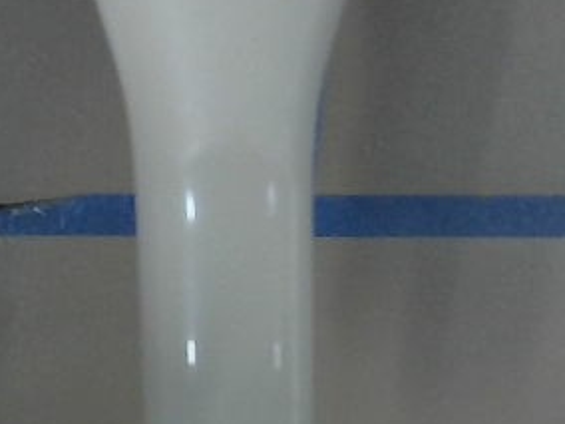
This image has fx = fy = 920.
Prompt: What's nearer the camera in this picture, the spot at (x=172, y=421) or the spot at (x=369, y=227)?
Response: That would be the spot at (x=172, y=421).

Prompt: What's nearer the camera in this picture, the spot at (x=235, y=229) or the spot at (x=359, y=397)?
Response: That would be the spot at (x=235, y=229).

Prompt: What's nearer the camera in this picture, the spot at (x=96, y=337) or the spot at (x=26, y=54)?
Response: That would be the spot at (x=26, y=54).

